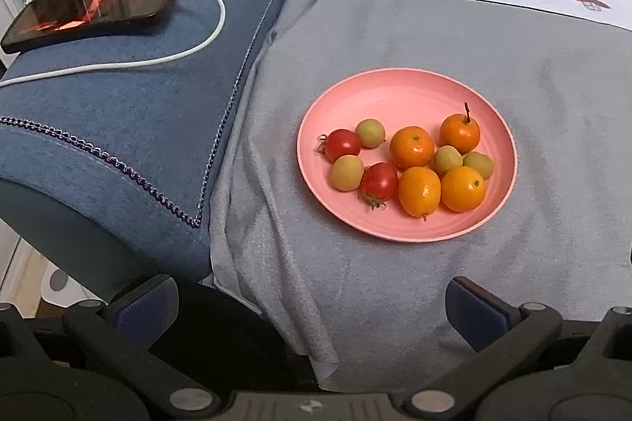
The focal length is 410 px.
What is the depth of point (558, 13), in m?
0.502
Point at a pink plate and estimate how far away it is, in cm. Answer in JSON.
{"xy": [394, 95], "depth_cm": 40.9}
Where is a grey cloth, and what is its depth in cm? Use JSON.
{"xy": [609, 168], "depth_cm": 34.4}
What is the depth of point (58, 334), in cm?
8.0
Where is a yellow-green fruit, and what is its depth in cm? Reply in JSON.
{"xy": [477, 161], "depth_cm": 34.0}
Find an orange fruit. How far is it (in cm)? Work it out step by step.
Location: (419, 193)
Edge pixels: (417, 217), (421, 167)
Apparent size = sqrt((421 - 417)^2 + (217 - 167)^2) = 50 px
Actual size: about 4.1 cm
Distance from the camera = focal length * actual size / apparent size = 410 * 4.1 / 50 = 33.6 cm
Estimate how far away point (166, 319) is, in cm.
12.6
